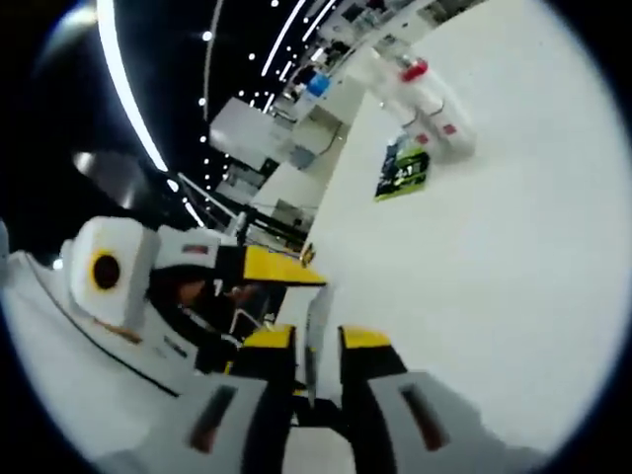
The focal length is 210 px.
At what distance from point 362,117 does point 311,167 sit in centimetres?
343.9

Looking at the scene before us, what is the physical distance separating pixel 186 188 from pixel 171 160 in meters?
3.959

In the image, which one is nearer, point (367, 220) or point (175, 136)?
point (367, 220)

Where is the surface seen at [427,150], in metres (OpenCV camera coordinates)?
(0.154, -0.117, 0.245)

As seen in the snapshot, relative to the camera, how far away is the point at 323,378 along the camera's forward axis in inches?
10.19

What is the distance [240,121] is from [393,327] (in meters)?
4.919

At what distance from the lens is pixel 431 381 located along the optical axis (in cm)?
5.1

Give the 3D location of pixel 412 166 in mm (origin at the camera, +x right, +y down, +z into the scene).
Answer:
(154, -110, 300)

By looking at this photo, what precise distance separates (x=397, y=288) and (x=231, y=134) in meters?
4.774

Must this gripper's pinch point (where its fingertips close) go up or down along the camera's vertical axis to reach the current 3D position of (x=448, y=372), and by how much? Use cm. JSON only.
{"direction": "down", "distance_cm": 7.0}

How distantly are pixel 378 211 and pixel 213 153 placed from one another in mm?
5344

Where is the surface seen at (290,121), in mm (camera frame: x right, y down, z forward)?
(-525, -2211, 3633)

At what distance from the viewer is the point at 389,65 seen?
0.178 meters

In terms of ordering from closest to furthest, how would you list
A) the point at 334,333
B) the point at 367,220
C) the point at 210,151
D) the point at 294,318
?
the point at 334,333 < the point at 367,220 < the point at 294,318 < the point at 210,151

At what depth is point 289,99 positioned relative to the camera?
4.062 metres

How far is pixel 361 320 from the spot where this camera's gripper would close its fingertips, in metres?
0.155

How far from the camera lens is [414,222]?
0.258 metres

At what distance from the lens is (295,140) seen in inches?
134.90

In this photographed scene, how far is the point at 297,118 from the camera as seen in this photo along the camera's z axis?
10.548 ft

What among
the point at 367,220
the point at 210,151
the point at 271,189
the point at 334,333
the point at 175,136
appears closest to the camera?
the point at 334,333

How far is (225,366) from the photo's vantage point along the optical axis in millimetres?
106

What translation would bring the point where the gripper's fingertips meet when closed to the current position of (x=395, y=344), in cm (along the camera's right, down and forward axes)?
(7.6, 6.8, 6.9)

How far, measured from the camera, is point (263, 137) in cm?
412.5

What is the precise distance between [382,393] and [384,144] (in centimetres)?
46.3

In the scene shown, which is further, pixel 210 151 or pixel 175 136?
pixel 210 151

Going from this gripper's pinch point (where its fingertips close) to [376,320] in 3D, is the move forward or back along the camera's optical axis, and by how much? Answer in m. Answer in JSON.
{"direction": "forward", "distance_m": 0.112}
